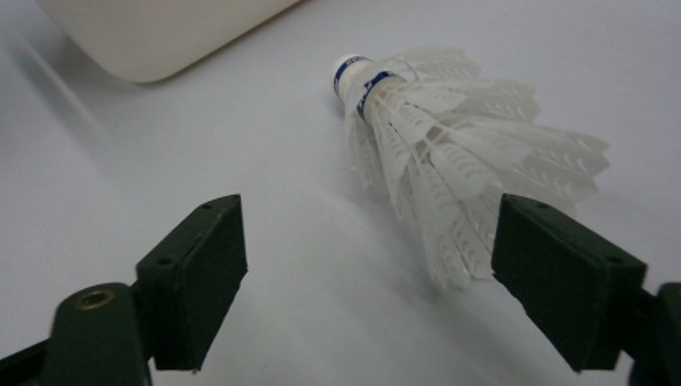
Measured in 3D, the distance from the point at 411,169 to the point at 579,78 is 135 millimeters.
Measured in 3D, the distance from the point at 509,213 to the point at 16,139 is 274 millimeters.
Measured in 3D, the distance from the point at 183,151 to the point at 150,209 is 38 millimeters.
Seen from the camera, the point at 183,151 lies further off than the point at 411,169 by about 72 millimeters.
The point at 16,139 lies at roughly 213 millimeters from the camera.
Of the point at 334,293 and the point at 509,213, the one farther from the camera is the point at 334,293.
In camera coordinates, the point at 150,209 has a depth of 167 millimeters.
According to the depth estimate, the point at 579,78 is 184 millimeters from the camera.
